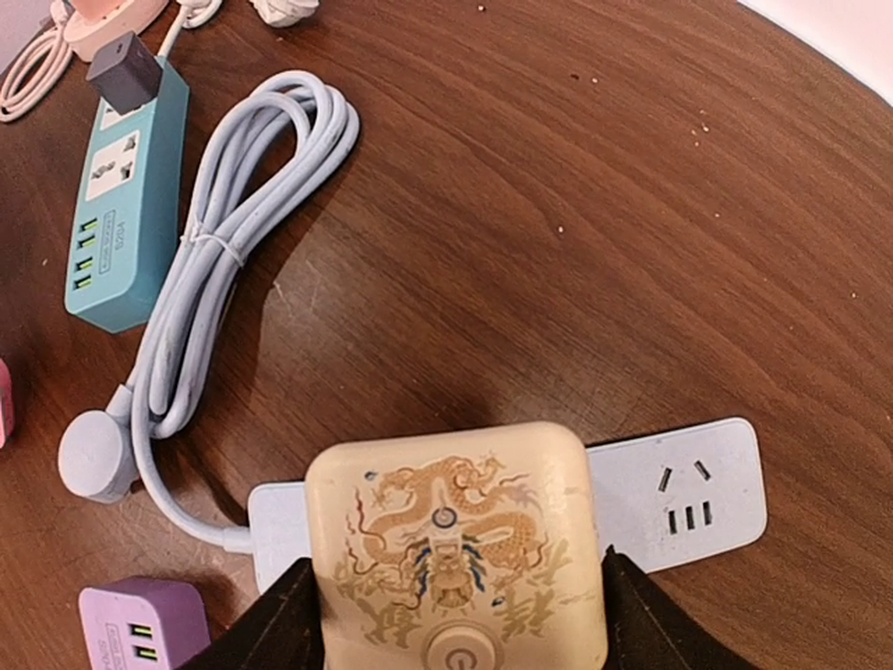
**Should the photographer's focus distance for the beige cube near (454,538) be set nearer or farther compared with that for the grey strip near (684,497)?
[A] nearer [B] farther**
[A] nearer

**Suppose the grey strip near (684,497) was accidentally set down in the beige cube near (454,538)'s spot. To return it, should it go right or left in this view?
[A] left [B] right**
[B] right

**If x increases rightward in the image, is the image x of the grey strip near (684,497) minus the image x of the beige cube near (454,538) positive or negative?
[A] negative [B] positive**
[B] positive

